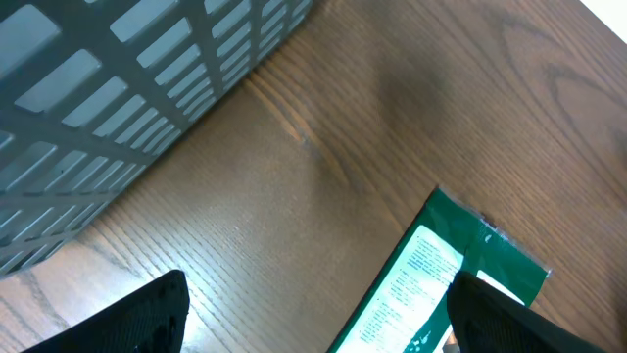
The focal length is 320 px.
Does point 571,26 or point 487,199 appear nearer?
point 487,199

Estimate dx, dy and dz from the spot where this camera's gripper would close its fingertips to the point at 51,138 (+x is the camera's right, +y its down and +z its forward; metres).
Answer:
(-0.098, -0.048, 0.022)

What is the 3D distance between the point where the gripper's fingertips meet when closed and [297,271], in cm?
20.1

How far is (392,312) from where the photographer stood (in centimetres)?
28.5

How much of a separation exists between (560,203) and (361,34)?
27.5 centimetres

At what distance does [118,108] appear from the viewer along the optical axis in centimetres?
13.9

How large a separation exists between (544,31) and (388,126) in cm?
22.4

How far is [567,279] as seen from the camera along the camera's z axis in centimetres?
32.6

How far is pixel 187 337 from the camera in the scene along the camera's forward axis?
270 millimetres

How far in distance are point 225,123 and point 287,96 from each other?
0.063 m

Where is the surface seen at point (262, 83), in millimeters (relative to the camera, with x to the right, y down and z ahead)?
(-52, -88, 303)

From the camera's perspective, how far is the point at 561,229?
1.087 ft

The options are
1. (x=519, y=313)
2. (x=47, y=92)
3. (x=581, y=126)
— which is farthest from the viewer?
(x=581, y=126)

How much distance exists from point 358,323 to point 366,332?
0.45 inches

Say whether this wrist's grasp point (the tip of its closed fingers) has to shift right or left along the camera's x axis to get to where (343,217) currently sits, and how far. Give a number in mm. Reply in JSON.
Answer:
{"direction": "right", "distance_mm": 26}

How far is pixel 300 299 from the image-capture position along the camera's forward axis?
286 millimetres

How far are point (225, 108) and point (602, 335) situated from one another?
441 mm

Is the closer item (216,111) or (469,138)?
(216,111)

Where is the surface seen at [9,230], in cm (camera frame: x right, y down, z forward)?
(-14.2, 2.5, 14.5)

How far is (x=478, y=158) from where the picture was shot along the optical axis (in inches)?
12.89

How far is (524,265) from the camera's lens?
1.014ft

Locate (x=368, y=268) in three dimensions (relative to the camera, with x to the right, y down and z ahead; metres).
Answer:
(0.049, 0.085, 0.298)

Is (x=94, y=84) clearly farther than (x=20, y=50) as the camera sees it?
Yes

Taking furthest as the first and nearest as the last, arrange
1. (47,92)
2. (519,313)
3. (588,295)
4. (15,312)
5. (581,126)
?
(581,126), (588,295), (15,312), (47,92), (519,313)

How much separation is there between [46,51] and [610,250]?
47.6 cm

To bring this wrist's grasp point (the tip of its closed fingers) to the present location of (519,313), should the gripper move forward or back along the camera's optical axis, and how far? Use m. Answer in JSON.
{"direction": "back", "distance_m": 0.028}

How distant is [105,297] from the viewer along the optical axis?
10.43 inches
